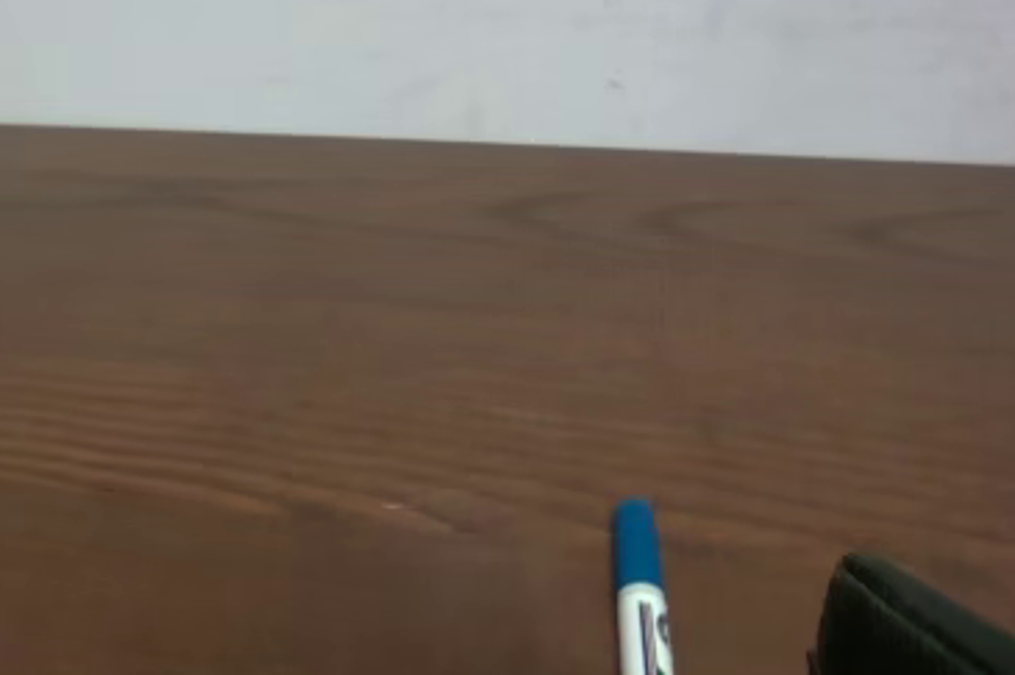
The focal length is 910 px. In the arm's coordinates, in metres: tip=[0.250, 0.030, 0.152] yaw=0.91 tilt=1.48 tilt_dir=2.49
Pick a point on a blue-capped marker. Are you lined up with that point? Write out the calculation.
Blue-capped marker: pixel (643, 626)
Spot straight below the gripper: below the picture
Offset right in the picture ≈ 0.072 m
Offset up in the picture ≈ 0.110 m
Picture right, in the arm's axes = (cos(yaw), sin(yaw)) = (cos(0.91), sin(0.91)) = (0.614, 0.790)
Picture up, in the arm's axes = (-sin(yaw), cos(yaw)) = (-0.790, 0.614)
Move = offset right × picture right + offset up × picture up = 0.072 × (0.614, 0.790) + 0.110 × (-0.790, 0.614) = (-0.043, 0.124) m
Target = tip + move = (0.250, 0.030) + (-0.043, 0.124) = (0.207, 0.154) m
Length of the move = √((-0.043)² + 0.124²) = 0.131 m
Lined up (within 0.02 m)? 0.131 ≥ 0.02, so no
